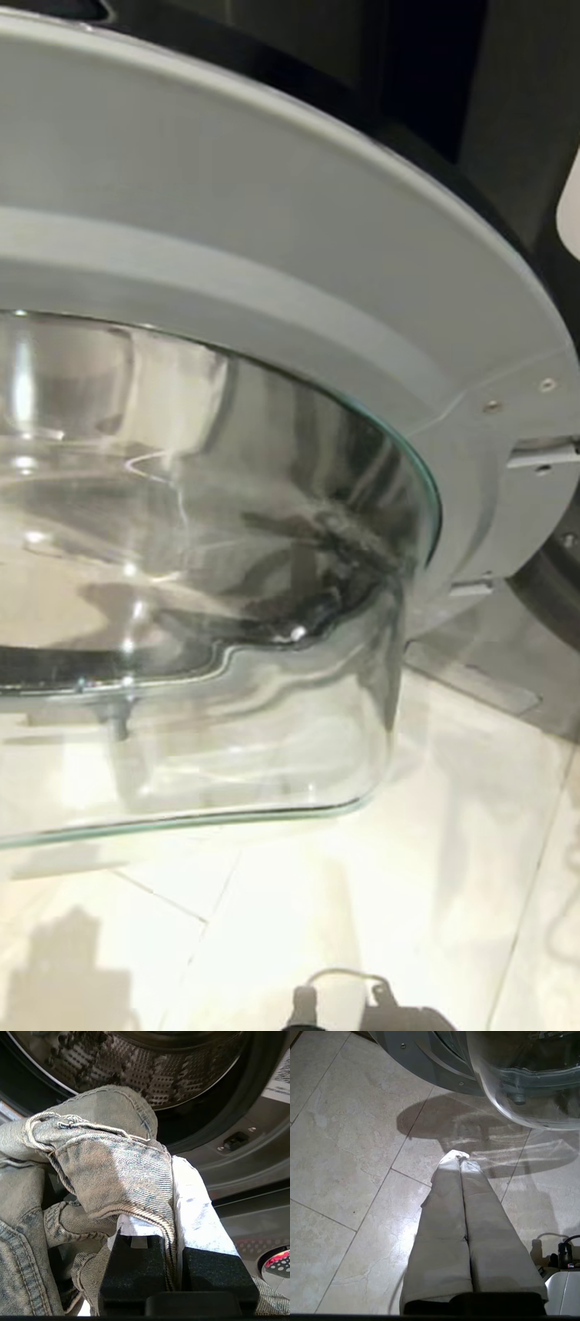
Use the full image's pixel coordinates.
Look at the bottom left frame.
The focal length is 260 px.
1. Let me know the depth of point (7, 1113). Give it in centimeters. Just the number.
47.3
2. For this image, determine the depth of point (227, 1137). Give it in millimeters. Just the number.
388
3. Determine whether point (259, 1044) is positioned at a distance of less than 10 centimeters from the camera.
No.
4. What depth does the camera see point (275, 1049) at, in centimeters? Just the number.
27.3
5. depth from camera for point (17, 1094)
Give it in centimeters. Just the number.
45.0
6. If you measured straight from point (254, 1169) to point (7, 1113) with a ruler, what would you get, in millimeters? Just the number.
437
